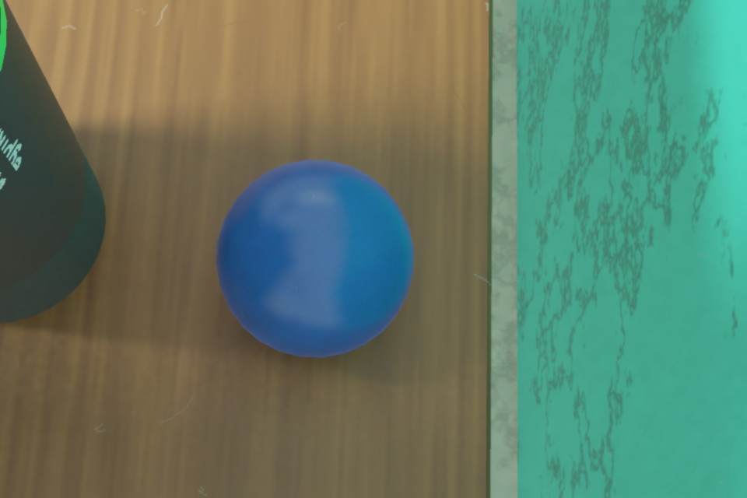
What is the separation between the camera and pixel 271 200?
1.155 feet

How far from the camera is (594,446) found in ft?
2.787

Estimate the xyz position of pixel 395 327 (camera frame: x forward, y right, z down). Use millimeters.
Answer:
(406, 8, 29)

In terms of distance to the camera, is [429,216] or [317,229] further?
[429,216]

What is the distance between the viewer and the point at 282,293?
346 millimetres

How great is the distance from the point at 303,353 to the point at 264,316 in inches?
0.85

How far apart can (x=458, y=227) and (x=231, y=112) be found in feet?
0.320

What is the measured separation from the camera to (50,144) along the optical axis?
32.1 centimetres

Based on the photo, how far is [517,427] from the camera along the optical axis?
3.820 feet

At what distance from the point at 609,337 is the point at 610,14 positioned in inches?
9.97

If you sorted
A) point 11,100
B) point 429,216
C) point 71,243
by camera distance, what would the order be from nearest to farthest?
point 11,100, point 71,243, point 429,216

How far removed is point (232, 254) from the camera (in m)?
0.355

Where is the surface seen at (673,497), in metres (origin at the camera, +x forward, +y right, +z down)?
(0.660, 0.178, 0.148)

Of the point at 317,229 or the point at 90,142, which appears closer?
the point at 317,229

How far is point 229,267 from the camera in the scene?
1.169ft

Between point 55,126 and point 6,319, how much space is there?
0.319 ft

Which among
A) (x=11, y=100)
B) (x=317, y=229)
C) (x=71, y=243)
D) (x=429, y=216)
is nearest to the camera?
(x=11, y=100)

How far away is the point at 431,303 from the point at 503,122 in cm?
88.0

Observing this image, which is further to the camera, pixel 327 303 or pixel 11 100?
pixel 327 303

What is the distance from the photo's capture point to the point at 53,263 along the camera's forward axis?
1.208 ft

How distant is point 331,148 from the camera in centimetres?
42.4

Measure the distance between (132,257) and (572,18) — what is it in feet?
2.255

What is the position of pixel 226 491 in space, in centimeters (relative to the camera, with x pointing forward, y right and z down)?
(38.5, -5.1, 8.4)
